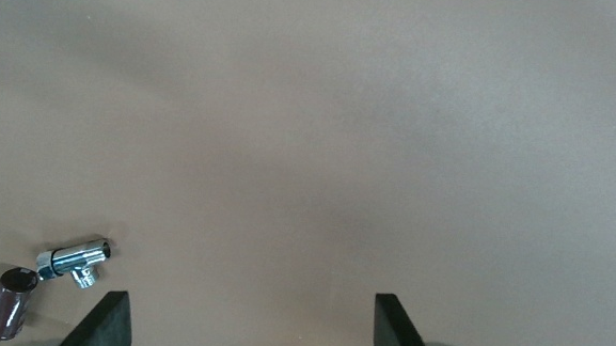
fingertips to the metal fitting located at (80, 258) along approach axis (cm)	18.5
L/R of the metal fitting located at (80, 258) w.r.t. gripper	left
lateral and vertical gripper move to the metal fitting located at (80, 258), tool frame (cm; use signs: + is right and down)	-15.9, 3.9
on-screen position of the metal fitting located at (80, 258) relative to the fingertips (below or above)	above
